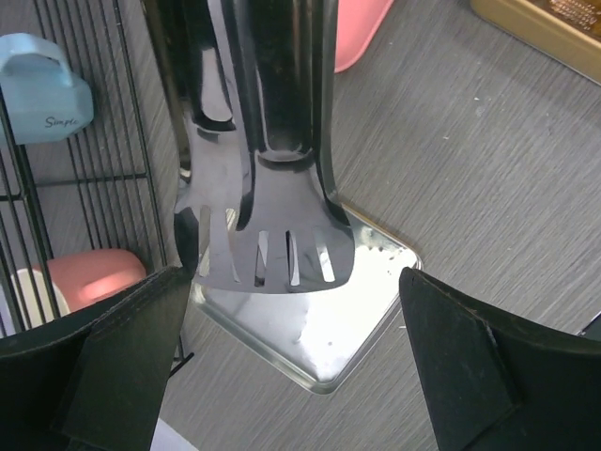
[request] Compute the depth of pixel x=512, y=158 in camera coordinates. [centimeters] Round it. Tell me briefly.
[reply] It's about 28 cm away.
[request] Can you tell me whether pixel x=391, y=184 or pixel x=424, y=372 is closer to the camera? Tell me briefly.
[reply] Pixel x=424, y=372 is closer.
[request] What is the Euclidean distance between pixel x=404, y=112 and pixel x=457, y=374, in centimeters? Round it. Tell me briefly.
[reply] Straight line: 24 cm.
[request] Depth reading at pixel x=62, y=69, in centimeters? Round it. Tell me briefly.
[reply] Roughly 31 cm.
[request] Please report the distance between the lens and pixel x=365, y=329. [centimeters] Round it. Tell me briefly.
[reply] Depth: 35 cm.
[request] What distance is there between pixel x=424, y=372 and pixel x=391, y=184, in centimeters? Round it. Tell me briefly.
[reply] About 21 cm, straight-line.
